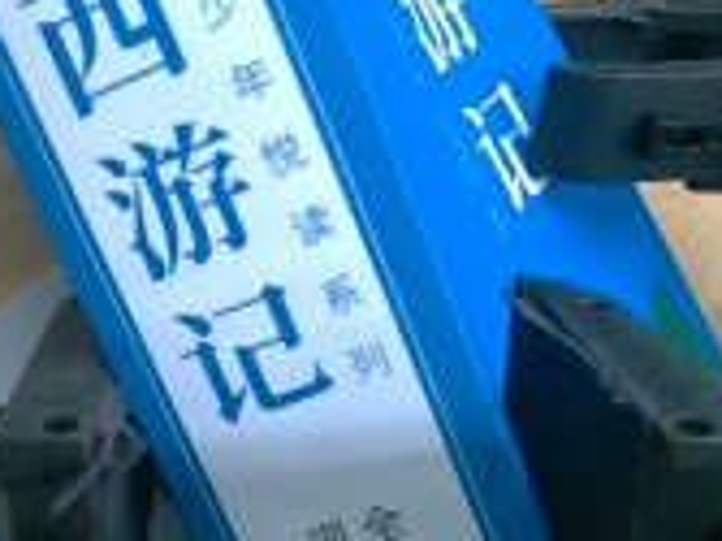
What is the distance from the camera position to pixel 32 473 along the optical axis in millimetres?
73

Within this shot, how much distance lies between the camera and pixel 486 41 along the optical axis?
0.191 metres

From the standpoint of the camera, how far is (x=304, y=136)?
8.1 cm

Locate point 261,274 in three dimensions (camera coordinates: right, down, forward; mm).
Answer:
(-9, 0, 83)

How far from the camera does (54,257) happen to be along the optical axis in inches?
7.66

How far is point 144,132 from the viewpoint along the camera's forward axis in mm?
80

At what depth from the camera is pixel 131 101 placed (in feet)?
0.262

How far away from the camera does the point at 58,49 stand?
7.9 centimetres

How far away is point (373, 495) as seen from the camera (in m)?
0.087

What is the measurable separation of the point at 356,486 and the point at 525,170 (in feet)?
0.379

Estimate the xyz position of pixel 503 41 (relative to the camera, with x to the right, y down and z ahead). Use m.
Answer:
(0.028, -0.047, 0.199)

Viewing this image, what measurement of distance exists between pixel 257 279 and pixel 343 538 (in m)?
0.026

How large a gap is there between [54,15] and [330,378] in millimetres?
40

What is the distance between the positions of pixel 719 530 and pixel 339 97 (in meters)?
0.045

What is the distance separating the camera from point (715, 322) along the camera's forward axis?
38.4 centimetres

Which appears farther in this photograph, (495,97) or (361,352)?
(495,97)

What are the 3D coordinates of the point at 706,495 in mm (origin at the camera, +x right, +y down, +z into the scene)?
(26, 17, 75)

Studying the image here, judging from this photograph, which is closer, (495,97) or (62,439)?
(62,439)

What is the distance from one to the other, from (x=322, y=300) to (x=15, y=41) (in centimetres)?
3.5

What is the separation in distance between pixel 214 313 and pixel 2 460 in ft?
0.074
